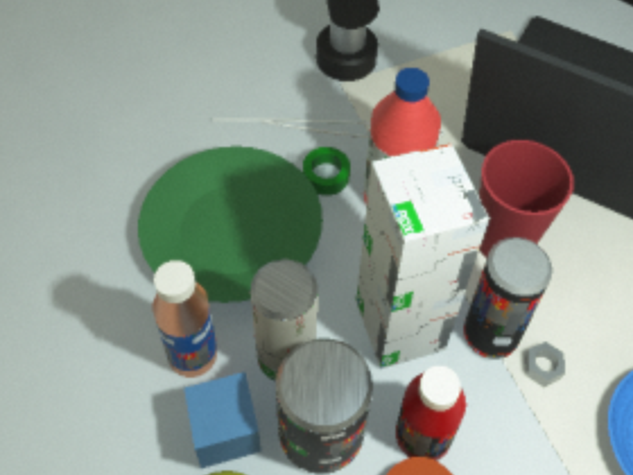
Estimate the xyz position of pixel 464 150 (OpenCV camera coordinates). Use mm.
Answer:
(163, -96, 898)

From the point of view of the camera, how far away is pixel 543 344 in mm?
764

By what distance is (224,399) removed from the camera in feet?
2.302

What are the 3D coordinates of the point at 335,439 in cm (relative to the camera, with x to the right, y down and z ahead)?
(1.6, 15.0, 64.9)

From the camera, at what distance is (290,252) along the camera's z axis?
819mm

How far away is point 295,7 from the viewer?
1012mm

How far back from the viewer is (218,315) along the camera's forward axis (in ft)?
2.612

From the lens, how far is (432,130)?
743mm

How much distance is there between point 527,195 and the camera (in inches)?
32.03

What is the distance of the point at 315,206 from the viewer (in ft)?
2.741

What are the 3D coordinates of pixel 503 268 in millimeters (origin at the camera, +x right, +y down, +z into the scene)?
(151, 23, 670)

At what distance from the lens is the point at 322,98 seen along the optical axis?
3.069ft
